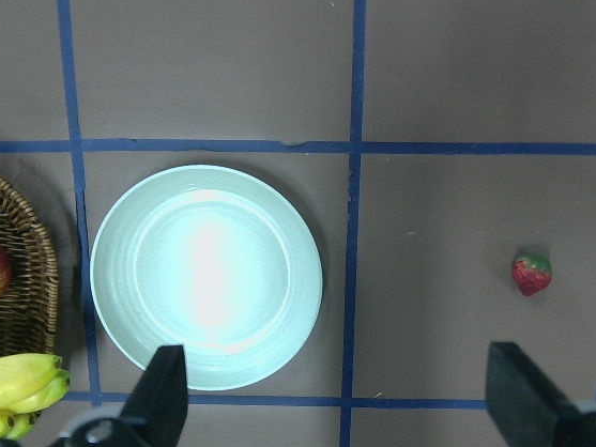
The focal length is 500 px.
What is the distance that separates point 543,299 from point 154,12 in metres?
0.415

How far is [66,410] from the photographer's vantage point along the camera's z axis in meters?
0.478

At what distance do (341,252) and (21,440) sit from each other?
1.197 ft

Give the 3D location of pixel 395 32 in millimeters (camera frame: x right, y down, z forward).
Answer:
(79, -155, 408)

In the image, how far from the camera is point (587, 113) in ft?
1.369

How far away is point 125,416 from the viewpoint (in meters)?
0.108

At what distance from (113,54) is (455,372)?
41.1 centimetres

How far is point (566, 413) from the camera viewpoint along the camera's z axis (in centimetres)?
10.7

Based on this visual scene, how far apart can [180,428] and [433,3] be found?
380 millimetres

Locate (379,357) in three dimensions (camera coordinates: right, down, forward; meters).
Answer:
(0.075, 0.125, 0.461)

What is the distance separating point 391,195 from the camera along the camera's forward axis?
1.420 feet

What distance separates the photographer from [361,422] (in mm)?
474

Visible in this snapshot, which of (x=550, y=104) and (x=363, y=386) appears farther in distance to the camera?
(x=363, y=386)

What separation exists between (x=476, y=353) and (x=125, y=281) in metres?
0.324

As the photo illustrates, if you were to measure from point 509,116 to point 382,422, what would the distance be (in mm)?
301

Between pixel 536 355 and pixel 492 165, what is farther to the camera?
pixel 536 355

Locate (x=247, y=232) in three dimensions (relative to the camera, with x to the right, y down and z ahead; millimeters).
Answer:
(-43, 8, 433)

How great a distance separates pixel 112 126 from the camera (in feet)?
1.399

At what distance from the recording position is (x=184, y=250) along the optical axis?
43.7 centimetres

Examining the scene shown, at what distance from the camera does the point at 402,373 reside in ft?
1.522

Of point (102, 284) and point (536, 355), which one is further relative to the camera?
point (536, 355)
